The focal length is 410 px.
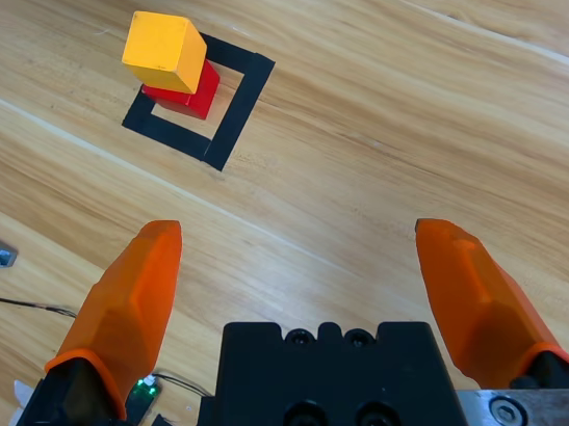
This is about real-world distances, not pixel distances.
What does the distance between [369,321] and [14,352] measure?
12.11 inches

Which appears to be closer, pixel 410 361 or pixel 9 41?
pixel 410 361

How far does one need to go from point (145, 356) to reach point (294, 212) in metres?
0.228

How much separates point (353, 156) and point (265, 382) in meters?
0.270

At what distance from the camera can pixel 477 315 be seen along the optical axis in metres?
0.104

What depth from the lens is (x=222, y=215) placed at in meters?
0.336

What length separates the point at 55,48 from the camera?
0.371 meters

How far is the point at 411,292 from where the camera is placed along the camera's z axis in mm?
311

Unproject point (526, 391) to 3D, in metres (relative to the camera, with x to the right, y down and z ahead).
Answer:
(0.045, 0.033, 0.076)

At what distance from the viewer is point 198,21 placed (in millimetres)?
353

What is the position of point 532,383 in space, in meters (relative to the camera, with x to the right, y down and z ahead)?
(0.051, 0.035, 0.084)

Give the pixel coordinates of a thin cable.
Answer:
[10, 300]

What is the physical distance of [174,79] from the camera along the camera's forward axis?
0.277m

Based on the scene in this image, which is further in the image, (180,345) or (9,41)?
(9,41)

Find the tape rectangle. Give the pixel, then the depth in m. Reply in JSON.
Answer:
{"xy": [236, 100], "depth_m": 0.342}

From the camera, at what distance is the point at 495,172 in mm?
308

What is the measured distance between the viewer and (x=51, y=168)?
1.187 feet

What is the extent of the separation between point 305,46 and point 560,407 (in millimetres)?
318

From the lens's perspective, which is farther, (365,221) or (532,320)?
(365,221)
